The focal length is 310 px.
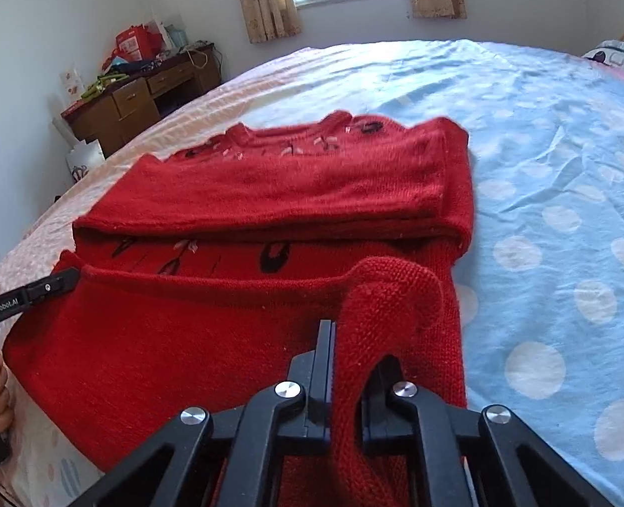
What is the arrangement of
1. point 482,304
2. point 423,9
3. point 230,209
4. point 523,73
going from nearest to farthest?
point 482,304 < point 230,209 < point 523,73 < point 423,9

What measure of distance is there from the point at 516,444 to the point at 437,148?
18.8cm

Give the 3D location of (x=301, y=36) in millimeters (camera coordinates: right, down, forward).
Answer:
(-113, -1567, 1823)

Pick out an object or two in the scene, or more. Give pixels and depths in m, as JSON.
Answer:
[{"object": "bed", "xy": [587, 204], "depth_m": 0.159}]

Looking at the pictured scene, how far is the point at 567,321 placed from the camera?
11.0 cm

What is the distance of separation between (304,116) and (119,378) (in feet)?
1.28

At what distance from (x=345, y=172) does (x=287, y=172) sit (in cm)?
5.4

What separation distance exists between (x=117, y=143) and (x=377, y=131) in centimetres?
181.1

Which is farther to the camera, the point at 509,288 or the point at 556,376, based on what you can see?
the point at 509,288

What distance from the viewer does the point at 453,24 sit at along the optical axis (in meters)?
1.44

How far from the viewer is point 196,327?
0.500ft

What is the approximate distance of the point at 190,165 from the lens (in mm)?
337

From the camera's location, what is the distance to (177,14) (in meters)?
1.82

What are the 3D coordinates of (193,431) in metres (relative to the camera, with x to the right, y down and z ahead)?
(-0.029, 0.042, 0.060)

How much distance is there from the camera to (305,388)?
79 millimetres

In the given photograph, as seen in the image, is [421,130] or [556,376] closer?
[556,376]

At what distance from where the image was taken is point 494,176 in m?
0.21

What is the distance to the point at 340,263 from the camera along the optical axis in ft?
0.55
